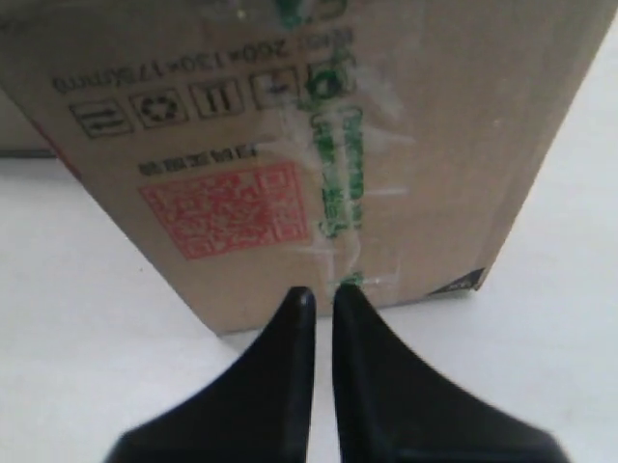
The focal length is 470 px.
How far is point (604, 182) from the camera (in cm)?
27.3
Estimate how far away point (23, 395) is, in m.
0.22
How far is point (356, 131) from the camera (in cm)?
12.2
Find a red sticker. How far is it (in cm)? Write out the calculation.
Position in the image: (227, 208)
Edge pixels: (161, 224), (302, 198)
Size in pixels = √((302 - 161)² + (224 - 198)²) = 143 px
Actual size ≈ 4.3 cm
Distance from the camera = focal length × actual size / size in pixels = 470 × 4.3 / 143 = 14.1 cm
